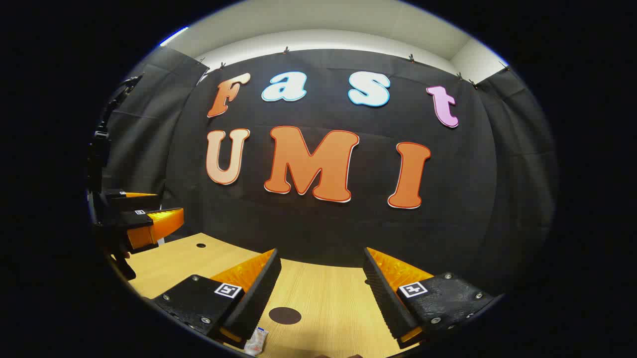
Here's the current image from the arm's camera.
Please report the distance between the lens and the dark round coaster at (284, 314). Say it as you would aloud. Answer: Thirty-three centimetres.
Distance of the point at (400, 250) relative to the dark round coaster at (284, 314)? Say it as you would aloud. Answer: Fifty centimetres.
How far back from the lens is the point at (257, 186)? Say it as you would aloud. Answer: Sixty-three centimetres.
What distance separates the point at (208, 116) from the point at (379, 202)? Say it as you would aloud. Answer: Ninety-five centimetres.
